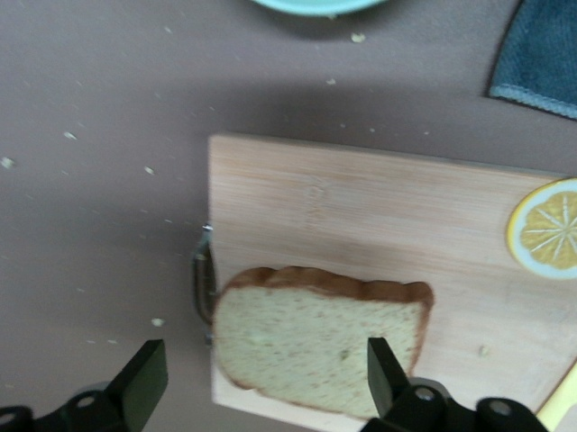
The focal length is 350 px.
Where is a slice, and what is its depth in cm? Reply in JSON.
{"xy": [293, 328], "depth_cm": 24.0}
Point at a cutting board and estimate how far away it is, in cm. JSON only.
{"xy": [361, 213], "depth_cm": 21.5}
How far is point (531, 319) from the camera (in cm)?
21.4
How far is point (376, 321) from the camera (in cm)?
22.2
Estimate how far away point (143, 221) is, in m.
0.263
